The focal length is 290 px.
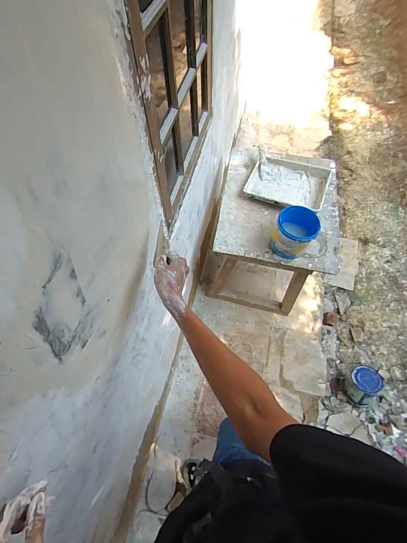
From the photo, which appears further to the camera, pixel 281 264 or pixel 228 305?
pixel 228 305

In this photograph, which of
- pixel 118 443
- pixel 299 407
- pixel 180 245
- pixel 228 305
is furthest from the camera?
pixel 228 305

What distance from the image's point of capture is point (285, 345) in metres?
1.584

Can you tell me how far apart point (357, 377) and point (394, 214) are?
1437 mm

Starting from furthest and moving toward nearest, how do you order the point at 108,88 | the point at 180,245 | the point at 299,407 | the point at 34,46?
1. the point at 299,407
2. the point at 180,245
3. the point at 108,88
4. the point at 34,46

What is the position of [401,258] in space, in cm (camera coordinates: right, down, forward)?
(142.1, -9.2, 207.2)

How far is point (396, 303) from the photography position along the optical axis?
1.885 metres

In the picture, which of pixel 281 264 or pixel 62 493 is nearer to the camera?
pixel 62 493

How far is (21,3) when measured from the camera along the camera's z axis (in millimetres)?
263

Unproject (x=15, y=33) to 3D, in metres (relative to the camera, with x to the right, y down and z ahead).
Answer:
(-0.171, -0.215, 0.262)

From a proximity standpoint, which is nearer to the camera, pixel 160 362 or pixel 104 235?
pixel 104 235

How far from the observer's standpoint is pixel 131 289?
0.689 m

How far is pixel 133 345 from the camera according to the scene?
78.8cm

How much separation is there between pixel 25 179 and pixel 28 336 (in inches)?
7.52

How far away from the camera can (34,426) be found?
41.5 centimetres

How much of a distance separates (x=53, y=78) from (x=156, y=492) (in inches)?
59.80

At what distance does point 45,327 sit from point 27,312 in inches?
1.86

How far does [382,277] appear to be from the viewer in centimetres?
196.4

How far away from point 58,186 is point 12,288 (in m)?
0.136

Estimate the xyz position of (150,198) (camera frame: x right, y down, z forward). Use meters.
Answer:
(-0.129, -0.175, 0.696)

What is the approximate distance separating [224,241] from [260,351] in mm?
681

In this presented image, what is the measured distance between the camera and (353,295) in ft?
6.207

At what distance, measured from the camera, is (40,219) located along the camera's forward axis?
0.345 m
